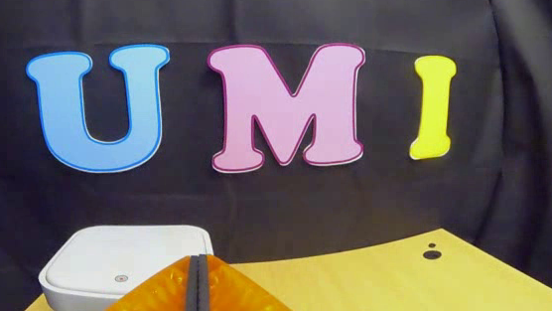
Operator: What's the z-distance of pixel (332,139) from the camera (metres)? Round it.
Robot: It's roughly 0.74 metres from the lens.
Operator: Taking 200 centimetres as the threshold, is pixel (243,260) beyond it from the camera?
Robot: No.
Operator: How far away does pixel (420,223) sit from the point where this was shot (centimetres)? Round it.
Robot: Looks like 91 centimetres.
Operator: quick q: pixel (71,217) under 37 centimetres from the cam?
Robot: No.
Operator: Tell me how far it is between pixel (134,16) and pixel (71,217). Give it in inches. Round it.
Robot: Best guess: 22 inches.
